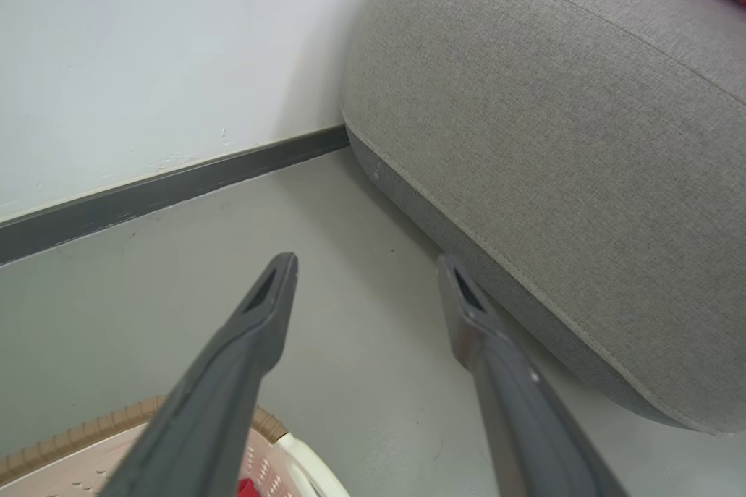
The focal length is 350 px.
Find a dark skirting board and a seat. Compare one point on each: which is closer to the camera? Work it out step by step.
Dark skirting board: pixel (116, 207), depth ≈ 40.4 cm
Seat: pixel (586, 157), depth ≈ 27.3 cm
Depths: 27.3 < 40.4
Answer: seat
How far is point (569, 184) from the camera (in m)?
0.29
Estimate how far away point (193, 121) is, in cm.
40.3
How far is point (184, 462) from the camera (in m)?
0.05
